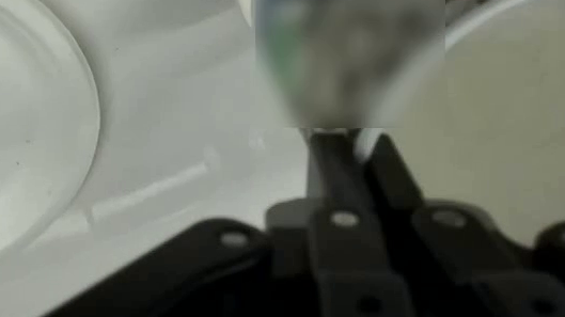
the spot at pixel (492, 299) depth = 10 centimeters
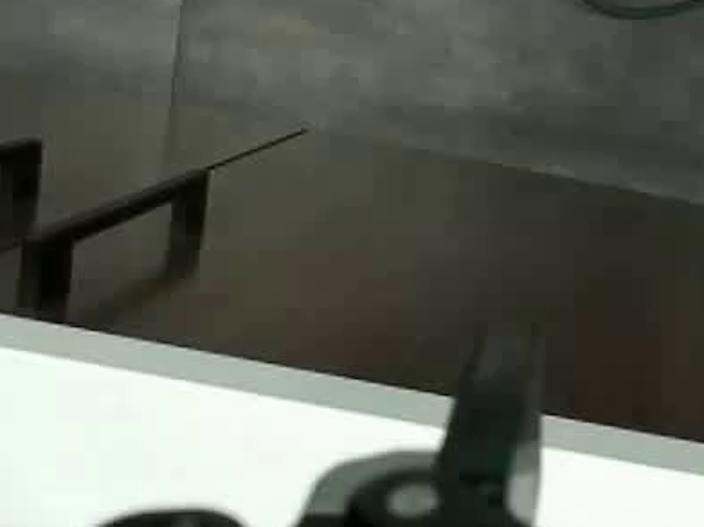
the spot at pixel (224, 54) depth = 151 centimeters
